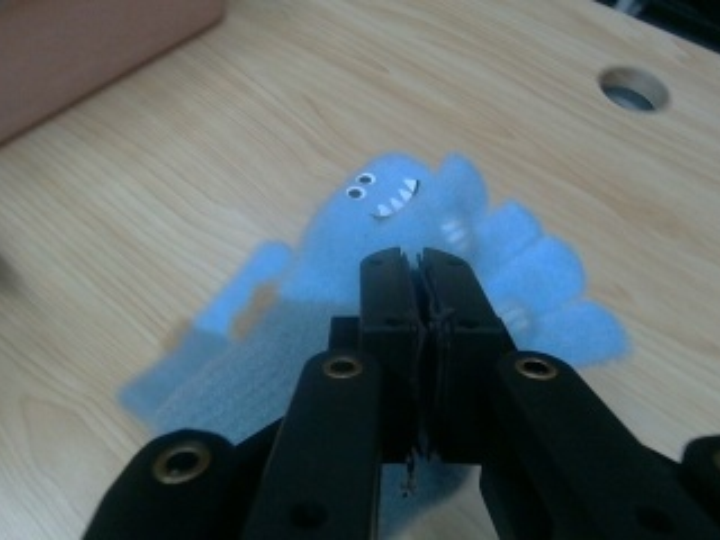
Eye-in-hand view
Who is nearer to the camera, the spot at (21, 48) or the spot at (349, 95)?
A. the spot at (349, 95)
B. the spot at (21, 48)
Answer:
B. the spot at (21, 48)
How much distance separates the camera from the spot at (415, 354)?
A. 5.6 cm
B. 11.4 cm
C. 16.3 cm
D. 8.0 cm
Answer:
D. 8.0 cm
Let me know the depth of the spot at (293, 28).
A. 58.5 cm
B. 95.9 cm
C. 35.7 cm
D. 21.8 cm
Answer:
C. 35.7 cm
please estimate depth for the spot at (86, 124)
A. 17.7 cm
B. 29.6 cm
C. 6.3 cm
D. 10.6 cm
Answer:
B. 29.6 cm
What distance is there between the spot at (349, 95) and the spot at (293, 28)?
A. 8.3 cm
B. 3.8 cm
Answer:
A. 8.3 cm
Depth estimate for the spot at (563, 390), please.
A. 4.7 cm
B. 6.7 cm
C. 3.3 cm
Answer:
B. 6.7 cm
